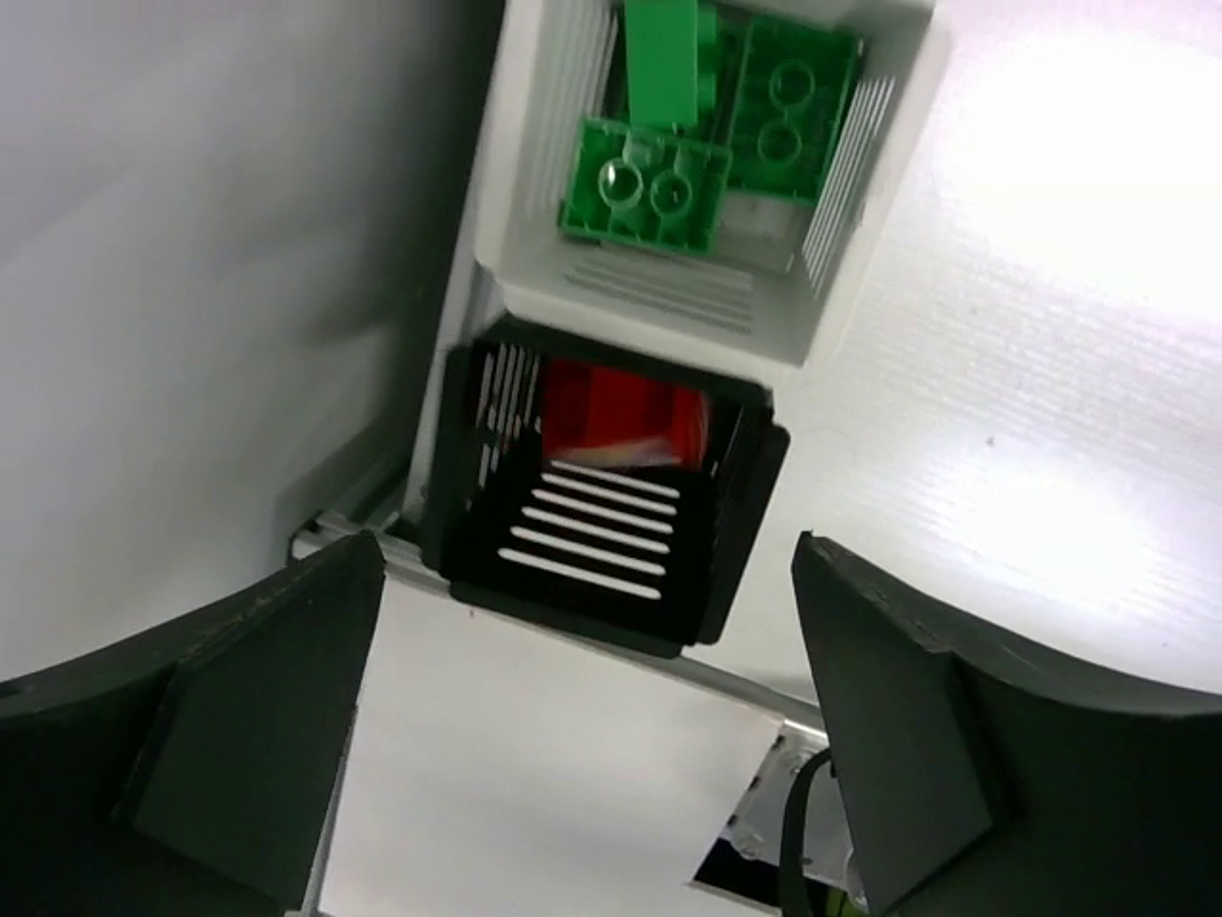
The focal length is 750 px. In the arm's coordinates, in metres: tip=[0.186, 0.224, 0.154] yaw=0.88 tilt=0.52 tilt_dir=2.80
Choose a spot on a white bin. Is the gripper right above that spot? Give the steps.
White bin: pixel (739, 310)
Spot straight below the gripper: (668, 379)
Error right in the picture ≈ 0.025 m
Error up in the picture ≈ 0.035 m
Picture right, in the arm's axes = (cos(yaw), sin(yaw)) = (cos(0.88), sin(0.88)) = (0.637, 0.771)
Picture up, in the arm's axes = (-sin(yaw), cos(yaw)) = (-0.771, 0.637)
Move = error right · picture right + error up · picture up = 0.025 · (0.637, 0.771) + 0.035 · (-0.771, 0.637) = (-0.011, 0.042) m
Target = tip + move = (0.186, 0.224) + (-0.011, 0.042) = (0.175, 0.266) m
Length of the move = √((-0.011)² + 0.042²) = 0.043 m
Lined up (within 0.02 m)? 0.043 ≥ 0.02, so no
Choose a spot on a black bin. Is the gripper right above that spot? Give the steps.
Black bin: pixel (625, 558)
Spot straight below the gripper: (668, 379)
Error right in the picture ≈ -0.006 m
Error up in the picture ≈ -0.046 m
Picture right, in the arm's axes = (cos(yaw), sin(yaw)) = (cos(0.88), sin(0.88)) = (0.637, 0.771)
Picture up, in the arm's axes = (-sin(yaw), cos(yaw)) = (-0.771, 0.637)
Move = error right · picture right + error up · picture up = -0.006 · (0.637, 0.771) + (-0.046) · (-0.771, 0.637) = (0.032, -0.034) m
Target = tip + move = (0.186, 0.224) + (0.032, -0.034) = (0.218, 0.190) m
Length of the move = √(0.032² + (-0.034)²) = 0.047 m
Lined up (within 0.02 m)? 0.047 ≥ 0.02, so no
